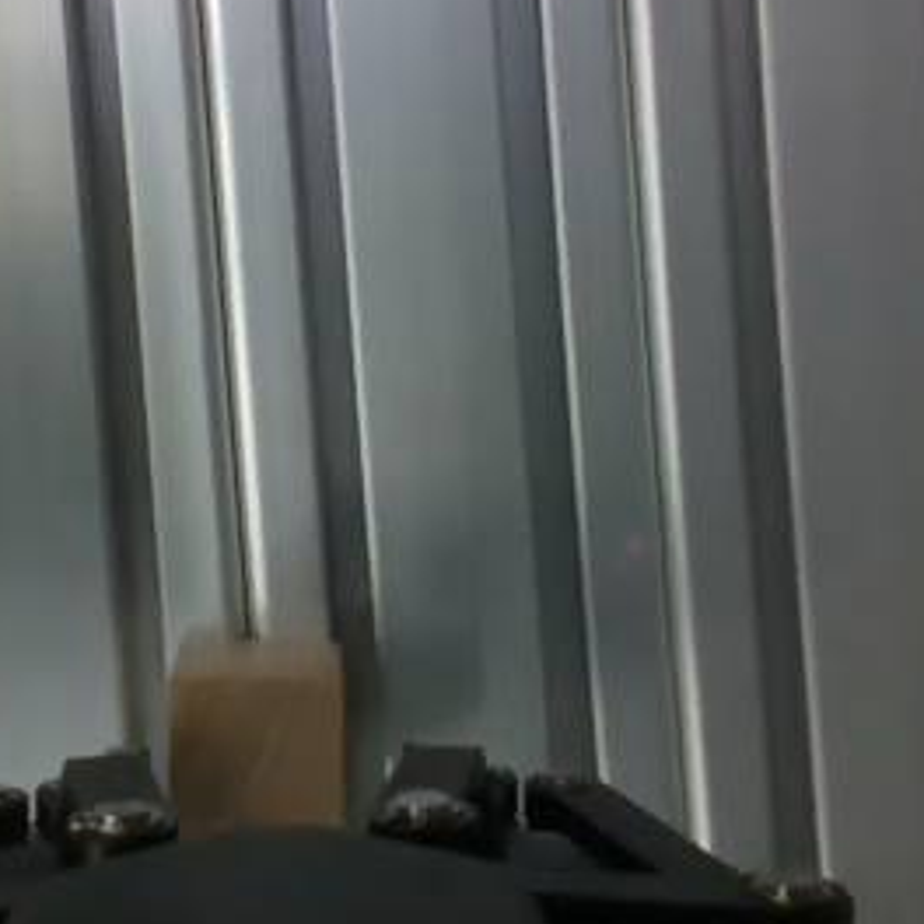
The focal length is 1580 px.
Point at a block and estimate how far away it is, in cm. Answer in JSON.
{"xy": [257, 736], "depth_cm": 26.9}
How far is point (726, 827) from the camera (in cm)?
29.6
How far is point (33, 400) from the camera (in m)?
0.30
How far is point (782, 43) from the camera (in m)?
0.29
